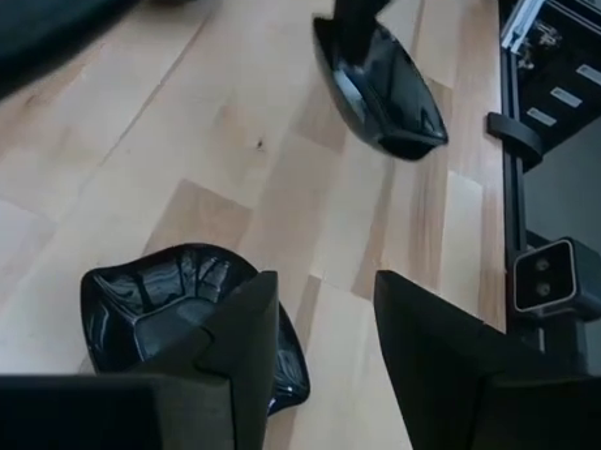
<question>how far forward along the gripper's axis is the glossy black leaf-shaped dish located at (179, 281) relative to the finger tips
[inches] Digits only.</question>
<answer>3.3</answer>
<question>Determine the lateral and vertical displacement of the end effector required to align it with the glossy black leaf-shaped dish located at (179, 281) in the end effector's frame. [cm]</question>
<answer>6.4 to the left, 4.2 down</answer>
